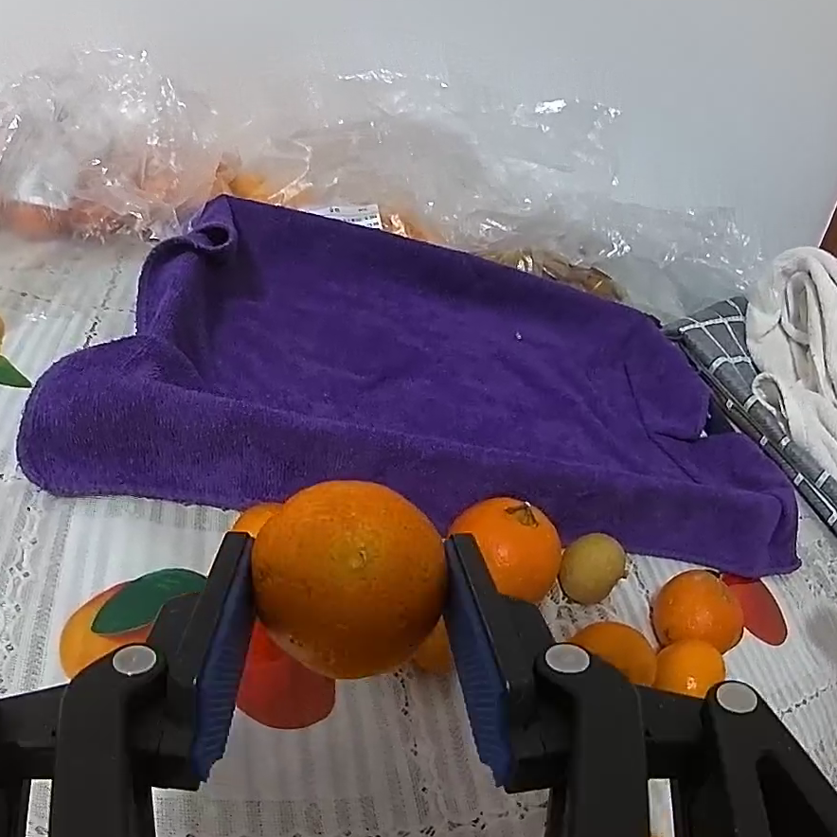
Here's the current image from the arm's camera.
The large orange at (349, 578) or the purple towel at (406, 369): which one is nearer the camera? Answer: The large orange is closest.
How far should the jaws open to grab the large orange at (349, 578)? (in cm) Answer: 3.6 cm or so.
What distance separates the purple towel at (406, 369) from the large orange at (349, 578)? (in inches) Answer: Roughly 8.4 in.
